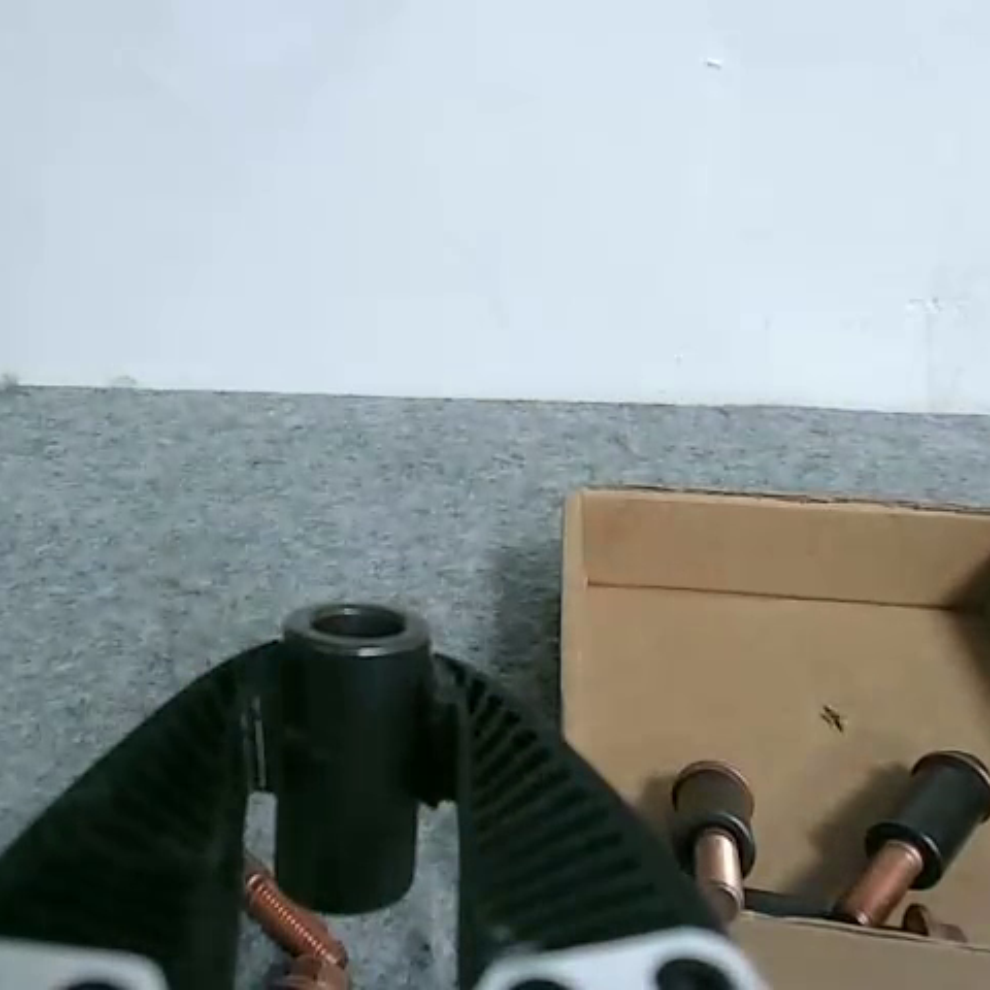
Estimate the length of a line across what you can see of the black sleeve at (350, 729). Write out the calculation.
True size ≈ 4.1 cm
Endpoints: (350, 603), (350, 914)
Apparent size = 914 − 603 = 311 px
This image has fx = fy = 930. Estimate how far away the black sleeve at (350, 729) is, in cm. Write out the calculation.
Distance = focal length × true size / apparent size = 930 × 4.1 / 311 = 12.3 cm
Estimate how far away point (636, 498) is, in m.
0.312
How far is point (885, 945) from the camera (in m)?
0.190
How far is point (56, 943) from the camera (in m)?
0.072
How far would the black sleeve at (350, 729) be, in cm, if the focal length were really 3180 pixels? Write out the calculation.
Distance = focal length × true size / apparent size = 3180 × 4.1 / 311 = 41.9 cm
